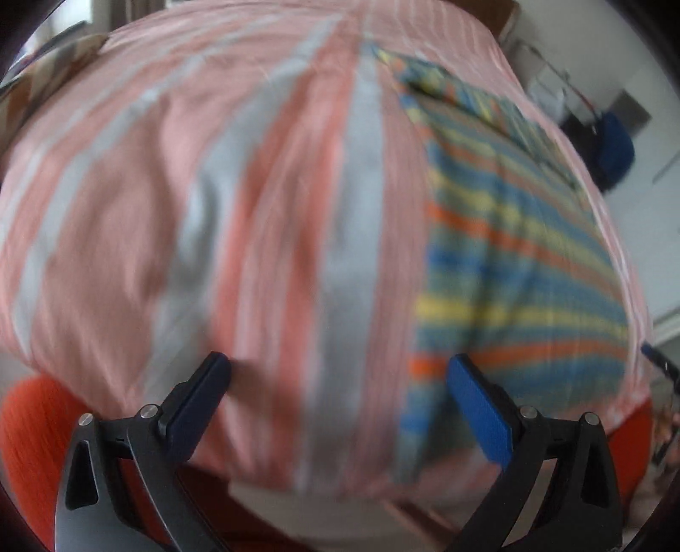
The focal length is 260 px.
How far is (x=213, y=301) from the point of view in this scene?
3.68 inches

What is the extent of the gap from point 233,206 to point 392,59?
11.92 inches

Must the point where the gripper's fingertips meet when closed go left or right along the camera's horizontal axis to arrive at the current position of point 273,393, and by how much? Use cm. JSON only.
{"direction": "left", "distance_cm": 2.4}

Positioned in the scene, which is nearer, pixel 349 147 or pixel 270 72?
pixel 349 147

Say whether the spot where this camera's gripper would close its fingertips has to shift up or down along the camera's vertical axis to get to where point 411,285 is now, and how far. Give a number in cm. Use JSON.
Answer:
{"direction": "up", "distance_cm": 3.2}

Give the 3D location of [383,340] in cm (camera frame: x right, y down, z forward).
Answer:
(2.0, 2.6, 10.5)

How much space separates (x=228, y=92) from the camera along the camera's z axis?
0.14 metres

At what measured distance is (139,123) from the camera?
0.11 metres

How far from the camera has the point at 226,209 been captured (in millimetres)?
105

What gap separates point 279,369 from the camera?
0.09 m

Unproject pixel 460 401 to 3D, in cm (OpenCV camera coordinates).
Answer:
(4.8, 4.8, 8.5)

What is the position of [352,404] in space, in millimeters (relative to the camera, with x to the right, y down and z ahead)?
(7, 51, 96)

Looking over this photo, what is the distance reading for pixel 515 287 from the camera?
0.13 metres

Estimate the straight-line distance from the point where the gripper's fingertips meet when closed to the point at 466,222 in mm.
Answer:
99

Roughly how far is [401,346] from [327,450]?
54mm

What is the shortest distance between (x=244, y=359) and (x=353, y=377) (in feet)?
0.14

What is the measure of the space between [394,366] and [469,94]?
1.219ft

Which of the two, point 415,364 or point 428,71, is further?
point 428,71

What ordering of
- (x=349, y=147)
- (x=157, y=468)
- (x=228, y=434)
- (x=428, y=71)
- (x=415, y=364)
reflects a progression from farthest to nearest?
(x=428, y=71), (x=349, y=147), (x=415, y=364), (x=228, y=434), (x=157, y=468)

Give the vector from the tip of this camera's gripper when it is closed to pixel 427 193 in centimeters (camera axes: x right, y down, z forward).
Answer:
(5.2, -8.2, 0.5)

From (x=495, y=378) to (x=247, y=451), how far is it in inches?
4.75

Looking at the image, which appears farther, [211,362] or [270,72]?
[270,72]

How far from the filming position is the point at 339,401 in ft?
0.31

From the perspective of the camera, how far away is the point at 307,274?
0.10 metres

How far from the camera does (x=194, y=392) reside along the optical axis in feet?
0.23

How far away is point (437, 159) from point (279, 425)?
0.564 ft

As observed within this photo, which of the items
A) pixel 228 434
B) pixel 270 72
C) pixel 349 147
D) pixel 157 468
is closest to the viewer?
pixel 157 468
